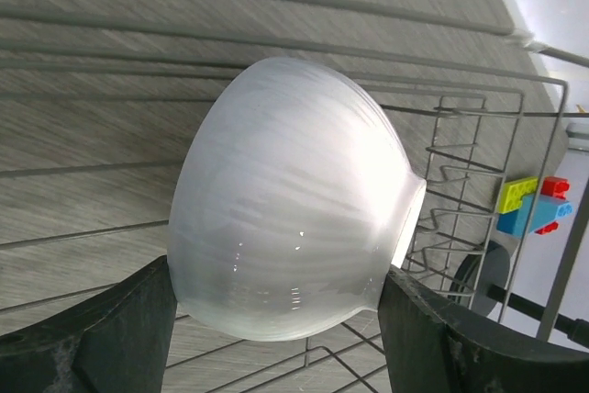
(1) Looking at the white bowl, how wide is it? Round it.
Solution: Something like 3 inches.
(2) What's the spatial distance between the black dish rack located at column 13, row 169 and the white bowl located at column 288, row 193? Round it.
Solution: They're about 5 inches apart.
